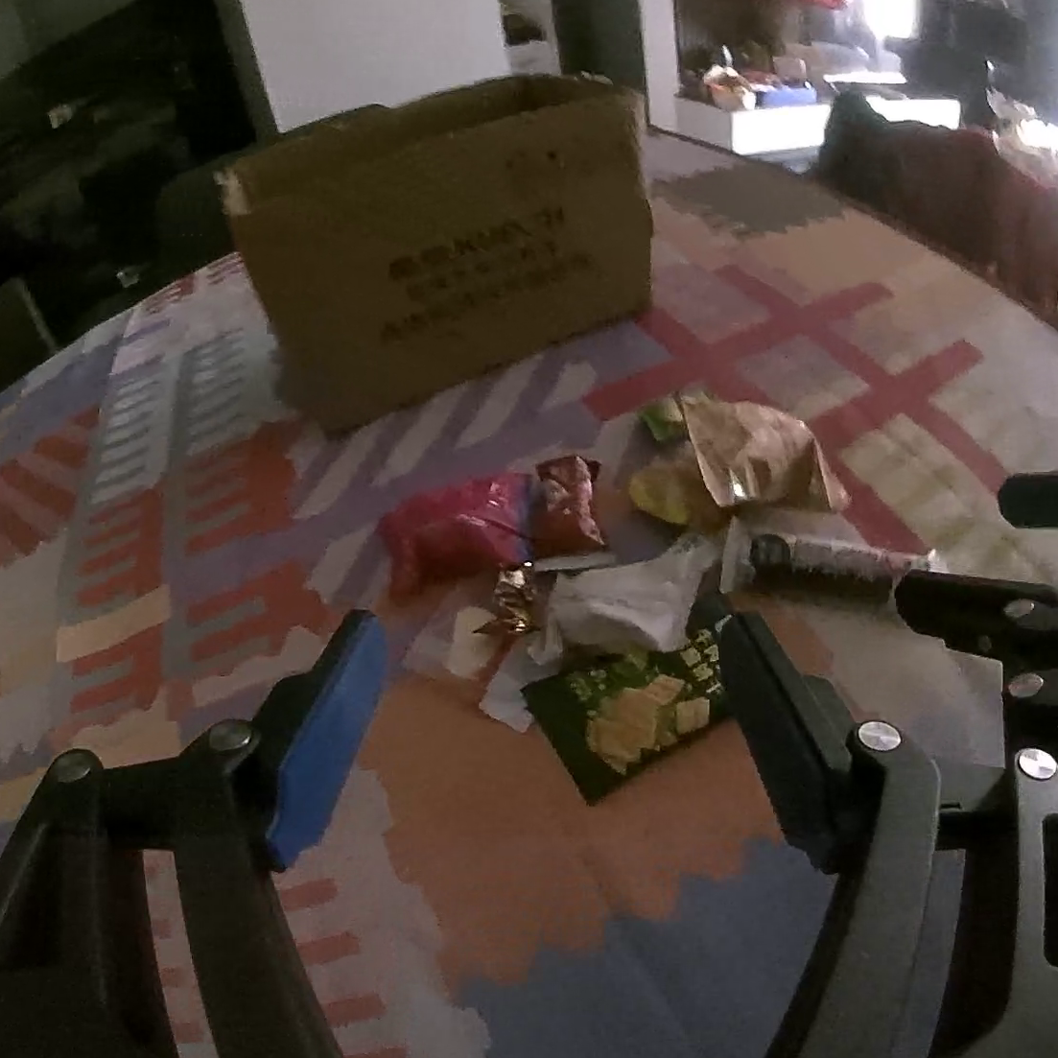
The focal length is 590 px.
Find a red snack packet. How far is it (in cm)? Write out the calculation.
Pixel: (470, 528)
Edges: (388, 553), (527, 514)
Apparent size = sqrt((527 - 388)^2 + (553 - 514)^2) = 144 px
True size: about 6.5 cm
Distance = focal length * true size / apparent size = 590 * 6.5 / 144 = 26.6 cm
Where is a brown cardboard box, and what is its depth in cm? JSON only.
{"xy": [416, 246], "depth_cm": 28.5}
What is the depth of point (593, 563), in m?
0.26
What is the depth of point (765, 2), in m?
1.95
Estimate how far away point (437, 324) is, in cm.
32.3
